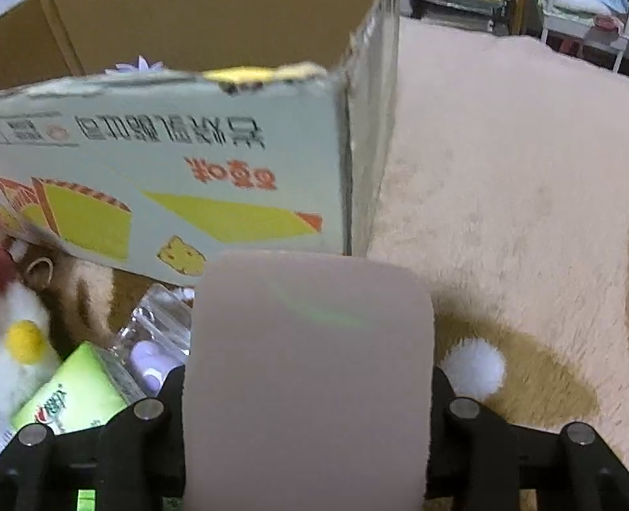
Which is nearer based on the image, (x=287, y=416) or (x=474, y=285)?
(x=287, y=416)

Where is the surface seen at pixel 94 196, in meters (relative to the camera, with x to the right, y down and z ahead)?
(-0.078, -0.020, 0.127)

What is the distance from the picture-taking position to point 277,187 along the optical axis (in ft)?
0.33

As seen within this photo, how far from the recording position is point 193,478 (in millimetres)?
67

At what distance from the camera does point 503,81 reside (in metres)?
0.25

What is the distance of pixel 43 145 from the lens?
0.11 meters

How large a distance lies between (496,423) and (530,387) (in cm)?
8.3

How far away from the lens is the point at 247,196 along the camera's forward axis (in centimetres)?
10.7

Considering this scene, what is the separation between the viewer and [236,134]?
0.285 ft

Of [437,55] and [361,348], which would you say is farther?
[437,55]

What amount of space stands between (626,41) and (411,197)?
75.6 centimetres

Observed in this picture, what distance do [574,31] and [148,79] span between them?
836 mm

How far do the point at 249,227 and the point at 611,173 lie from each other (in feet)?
0.72

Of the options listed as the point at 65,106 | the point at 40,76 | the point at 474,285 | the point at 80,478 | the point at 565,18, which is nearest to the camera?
the point at 80,478

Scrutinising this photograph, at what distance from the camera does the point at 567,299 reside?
0.16m

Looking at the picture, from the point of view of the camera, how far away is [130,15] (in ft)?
0.67

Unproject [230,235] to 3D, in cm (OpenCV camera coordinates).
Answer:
(-2.7, -0.6, 12.6)

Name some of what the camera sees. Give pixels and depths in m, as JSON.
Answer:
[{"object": "beige rug", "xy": [602, 162], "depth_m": 0.199}, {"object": "white fluffy toy", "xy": [1, 371], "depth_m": 0.111}, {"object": "green tissue pack", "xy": [73, 391], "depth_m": 0.117}]
